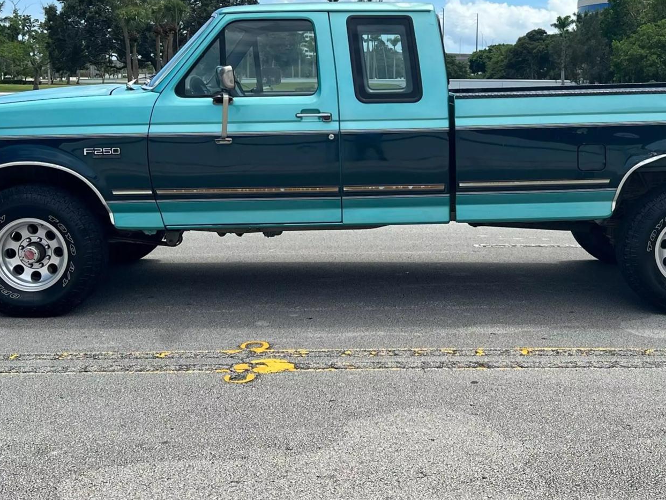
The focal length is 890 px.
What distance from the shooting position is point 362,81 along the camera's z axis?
5.88 m

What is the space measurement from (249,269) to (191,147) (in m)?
2.02

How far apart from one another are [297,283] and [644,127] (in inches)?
114

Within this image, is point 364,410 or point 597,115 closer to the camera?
point 364,410

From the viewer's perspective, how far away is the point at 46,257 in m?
6.14

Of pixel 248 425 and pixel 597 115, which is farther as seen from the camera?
pixel 597 115

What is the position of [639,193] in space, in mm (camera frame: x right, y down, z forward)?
(2169, -397, 6186)

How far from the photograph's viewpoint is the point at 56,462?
3.98m

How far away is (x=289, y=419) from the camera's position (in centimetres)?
440

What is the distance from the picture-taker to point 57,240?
6.08m

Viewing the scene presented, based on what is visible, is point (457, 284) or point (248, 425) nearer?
point (248, 425)

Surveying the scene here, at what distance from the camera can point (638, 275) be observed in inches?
236

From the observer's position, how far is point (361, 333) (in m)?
5.74

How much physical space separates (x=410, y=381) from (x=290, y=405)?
70 centimetres

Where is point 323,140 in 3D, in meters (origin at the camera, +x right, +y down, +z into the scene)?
(-0.06, -0.72, 5.84)

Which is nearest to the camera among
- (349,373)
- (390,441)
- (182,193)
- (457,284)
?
(390,441)

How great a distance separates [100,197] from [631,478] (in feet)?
12.5

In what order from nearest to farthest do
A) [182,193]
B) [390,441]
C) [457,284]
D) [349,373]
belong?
1. [390,441]
2. [349,373]
3. [182,193]
4. [457,284]

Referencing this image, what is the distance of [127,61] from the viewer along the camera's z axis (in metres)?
70.9

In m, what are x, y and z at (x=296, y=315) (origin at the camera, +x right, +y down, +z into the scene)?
(-0.25, 0.44, 6.17)

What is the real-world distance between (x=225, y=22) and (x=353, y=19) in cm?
86

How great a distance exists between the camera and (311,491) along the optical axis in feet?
12.1

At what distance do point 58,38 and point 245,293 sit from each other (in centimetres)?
7603
